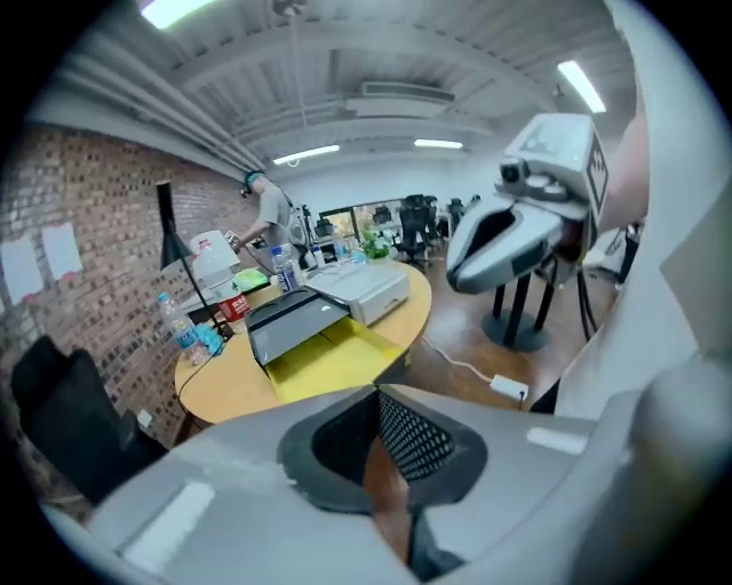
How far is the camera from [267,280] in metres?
0.611

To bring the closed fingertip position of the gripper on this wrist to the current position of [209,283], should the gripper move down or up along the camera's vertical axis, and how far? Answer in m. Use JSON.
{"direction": "up", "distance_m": 0.083}

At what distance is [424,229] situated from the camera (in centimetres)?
233.5

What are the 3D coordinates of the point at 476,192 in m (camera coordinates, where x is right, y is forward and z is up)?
(2.493, 3.291, 2.374)

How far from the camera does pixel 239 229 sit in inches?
87.60

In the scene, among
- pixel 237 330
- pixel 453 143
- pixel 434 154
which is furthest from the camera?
pixel 434 154

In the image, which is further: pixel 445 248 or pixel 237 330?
pixel 445 248

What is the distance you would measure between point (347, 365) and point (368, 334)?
0.072m

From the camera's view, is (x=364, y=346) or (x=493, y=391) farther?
(x=493, y=391)

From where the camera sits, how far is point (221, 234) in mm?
584

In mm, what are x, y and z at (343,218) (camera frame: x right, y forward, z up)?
(-614, 3946, 1829)

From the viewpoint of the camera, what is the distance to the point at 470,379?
3.080 feet

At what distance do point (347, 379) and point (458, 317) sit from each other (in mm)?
1508

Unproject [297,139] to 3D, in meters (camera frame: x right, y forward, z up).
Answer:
(-1.288, 2.369, 2.802)

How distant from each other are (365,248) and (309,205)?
354.6cm

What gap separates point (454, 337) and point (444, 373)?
36.2cm

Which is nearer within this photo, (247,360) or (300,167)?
(247,360)

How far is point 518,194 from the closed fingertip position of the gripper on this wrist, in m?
0.195

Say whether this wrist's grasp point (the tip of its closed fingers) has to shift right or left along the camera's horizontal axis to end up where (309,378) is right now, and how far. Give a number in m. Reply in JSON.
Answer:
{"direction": "left", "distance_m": 0.116}

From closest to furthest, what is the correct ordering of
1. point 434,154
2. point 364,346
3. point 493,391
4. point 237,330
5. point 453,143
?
1. point 364,346
2. point 237,330
3. point 493,391
4. point 453,143
5. point 434,154

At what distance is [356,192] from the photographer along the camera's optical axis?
11.344 ft

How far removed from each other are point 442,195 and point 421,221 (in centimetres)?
228.4

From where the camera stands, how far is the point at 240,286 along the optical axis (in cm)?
50.8

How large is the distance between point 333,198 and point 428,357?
362.2 cm

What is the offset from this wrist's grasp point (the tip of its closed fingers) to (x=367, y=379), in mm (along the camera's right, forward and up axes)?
(-10, 154, -87)

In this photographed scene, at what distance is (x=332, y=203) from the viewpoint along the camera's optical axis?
3496mm

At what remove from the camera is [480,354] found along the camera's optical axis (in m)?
1.078
